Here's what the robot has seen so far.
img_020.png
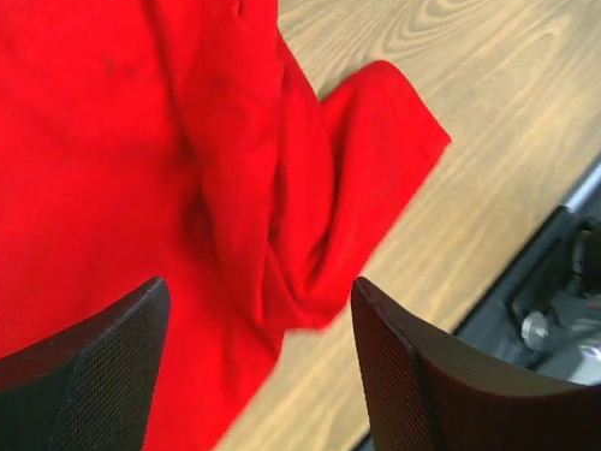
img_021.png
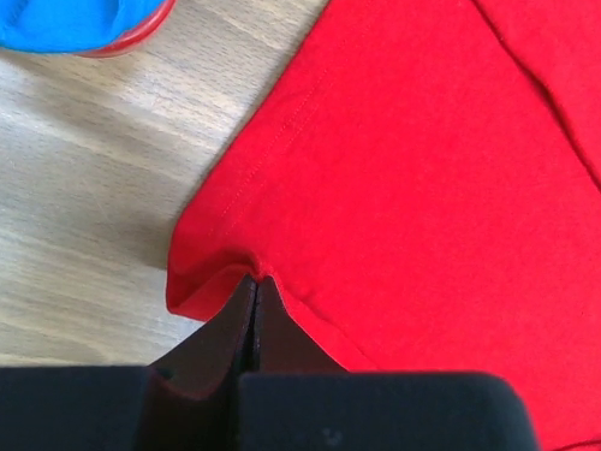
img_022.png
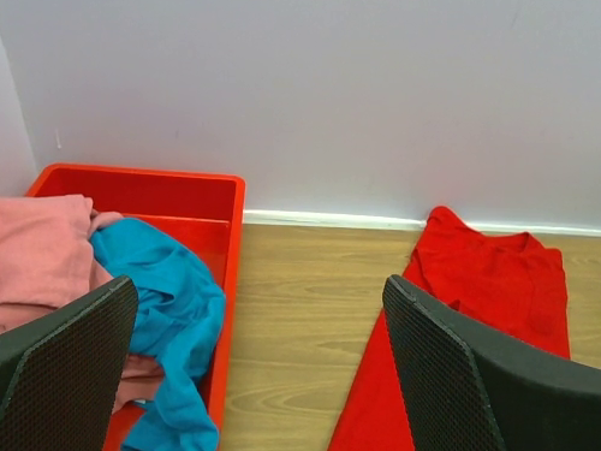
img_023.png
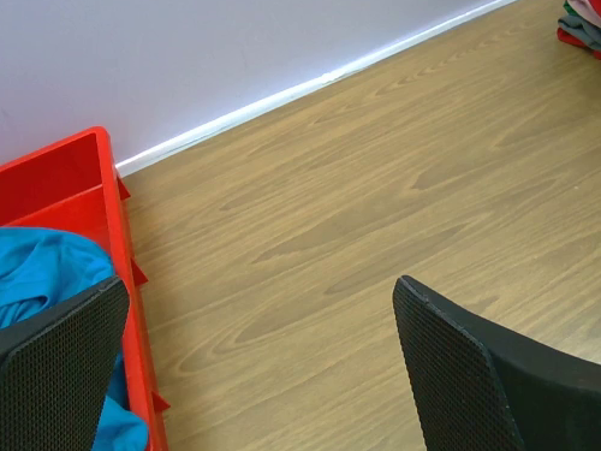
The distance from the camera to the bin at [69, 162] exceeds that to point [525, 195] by 106 millimeters.
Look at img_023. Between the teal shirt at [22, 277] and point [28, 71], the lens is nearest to the teal shirt at [22, 277].
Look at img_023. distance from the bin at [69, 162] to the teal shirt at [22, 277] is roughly 240 millimeters
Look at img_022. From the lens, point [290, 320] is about 598 millimeters away.
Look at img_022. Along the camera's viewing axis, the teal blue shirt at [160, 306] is 460 millimeters out.
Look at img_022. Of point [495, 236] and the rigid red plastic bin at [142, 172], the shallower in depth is the rigid red plastic bin at [142, 172].
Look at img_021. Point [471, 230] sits 258 millimeters from the camera.
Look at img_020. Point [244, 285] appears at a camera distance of 222 millimeters.
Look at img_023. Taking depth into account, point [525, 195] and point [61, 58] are 536 millimeters apart.
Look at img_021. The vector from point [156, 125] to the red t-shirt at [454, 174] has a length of 151 millimeters.
